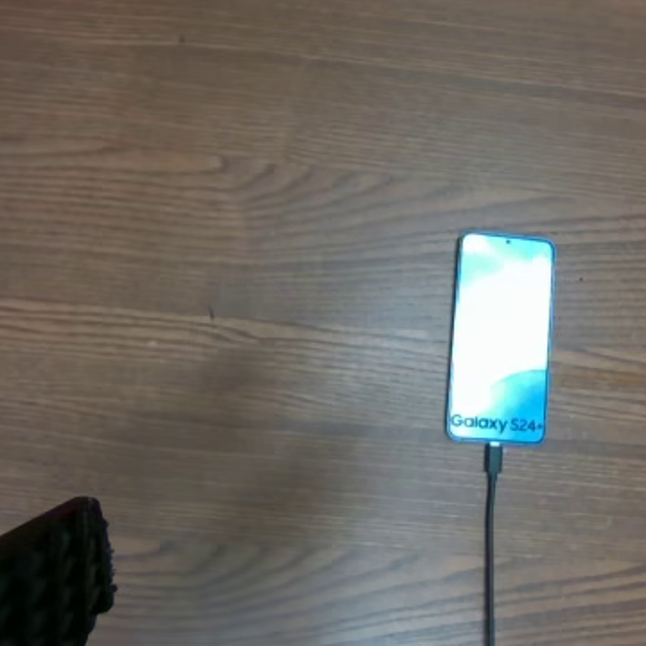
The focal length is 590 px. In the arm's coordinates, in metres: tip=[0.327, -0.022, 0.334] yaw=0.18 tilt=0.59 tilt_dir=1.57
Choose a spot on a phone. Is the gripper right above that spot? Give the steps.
Phone: at (503, 298)
Going straight down, the gripper lands at: (332, 424)
Offset right in the image ≈ 0.127 m
Offset up in the image ≈ 0.097 m
Image right, in the arm's axes = (cos(yaw), sin(yaw)) = (cos(0.18), sin(0.18)) = (0.984, 0.179)
Image up, in the arm's axes = (-sin(yaw), cos(yaw)) = (-0.179, 0.984)
Move = offset right × image right + offset up × image up = 0.127 × (0.984, 0.179) + 0.097 × (-0.179, 0.984) = (0.108, 0.118) m
Target = tip + move = (0.327, -0.022) + (0.108, 0.118) = (0.435, 0.096) m
Distance to move = √(0.108² + 0.118²) = 0.160 m
Lined up (within 0.02 m)? 0.160 ≥ 0.02, so no
